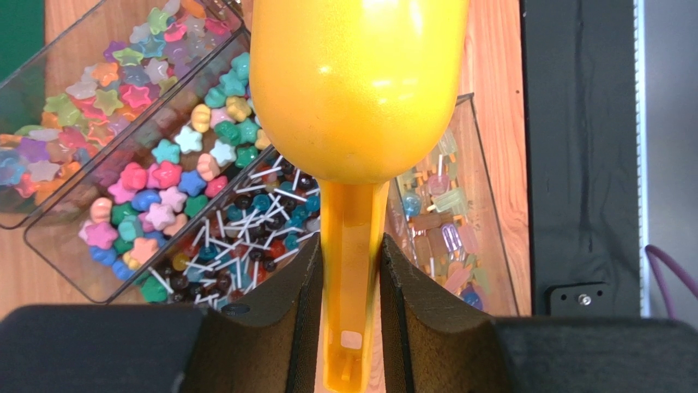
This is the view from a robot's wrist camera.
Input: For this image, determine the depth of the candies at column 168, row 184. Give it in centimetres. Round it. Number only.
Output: 30
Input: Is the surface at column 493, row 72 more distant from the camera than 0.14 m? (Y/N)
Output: Y.
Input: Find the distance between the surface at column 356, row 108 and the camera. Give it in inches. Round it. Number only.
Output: 3
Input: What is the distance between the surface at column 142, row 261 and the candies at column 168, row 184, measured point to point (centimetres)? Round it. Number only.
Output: 7
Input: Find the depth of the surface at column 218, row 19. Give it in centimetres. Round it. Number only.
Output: 30
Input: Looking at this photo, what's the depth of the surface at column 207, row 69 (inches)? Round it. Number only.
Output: 12
